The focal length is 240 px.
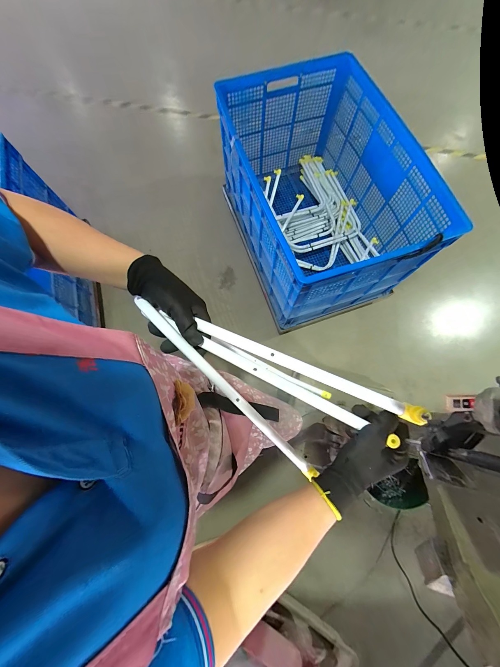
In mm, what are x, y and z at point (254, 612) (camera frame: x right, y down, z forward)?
(4, 278, 242)

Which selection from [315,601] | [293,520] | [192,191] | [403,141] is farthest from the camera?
[192,191]

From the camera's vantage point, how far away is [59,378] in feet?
0.542

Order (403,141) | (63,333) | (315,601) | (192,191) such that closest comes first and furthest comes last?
(63,333) → (403,141) → (315,601) → (192,191)

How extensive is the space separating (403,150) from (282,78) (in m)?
0.625

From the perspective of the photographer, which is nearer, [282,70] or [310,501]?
[310,501]

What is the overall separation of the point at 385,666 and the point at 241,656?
0.658m

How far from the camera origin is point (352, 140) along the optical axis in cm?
133.2

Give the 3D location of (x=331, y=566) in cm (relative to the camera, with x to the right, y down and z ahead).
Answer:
(40.7, 117.0, 121.5)

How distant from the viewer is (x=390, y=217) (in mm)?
1215

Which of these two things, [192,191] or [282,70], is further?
[192,191]

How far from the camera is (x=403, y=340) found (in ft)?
5.200

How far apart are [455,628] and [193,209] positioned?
2.702 m

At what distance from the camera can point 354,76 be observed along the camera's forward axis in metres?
1.158

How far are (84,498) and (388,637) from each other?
1.770 meters

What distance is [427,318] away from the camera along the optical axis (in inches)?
61.19

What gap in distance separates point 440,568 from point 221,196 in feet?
6.240

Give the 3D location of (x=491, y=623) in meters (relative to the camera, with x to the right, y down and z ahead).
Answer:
(0.119, 0.143, 0.120)

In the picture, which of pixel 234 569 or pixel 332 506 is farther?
pixel 332 506

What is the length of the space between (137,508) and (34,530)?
5.3cm

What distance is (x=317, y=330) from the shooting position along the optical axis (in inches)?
58.99

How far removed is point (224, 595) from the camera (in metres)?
0.235

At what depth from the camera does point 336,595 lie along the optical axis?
3.865 feet
